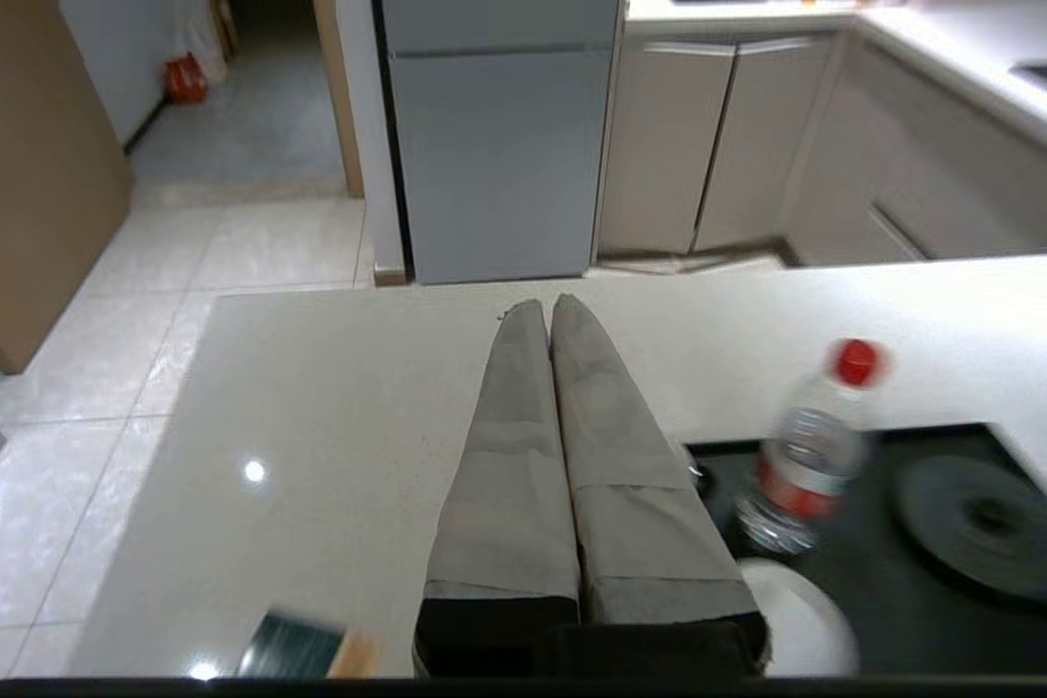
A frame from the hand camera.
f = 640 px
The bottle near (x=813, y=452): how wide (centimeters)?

About 6.4 centimeters.

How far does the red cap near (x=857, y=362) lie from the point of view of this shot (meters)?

About 0.426 meters.

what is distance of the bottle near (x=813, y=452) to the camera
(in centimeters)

About 46.2 centimeters.

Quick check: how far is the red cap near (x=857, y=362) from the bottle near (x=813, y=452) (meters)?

About 0.076 meters.

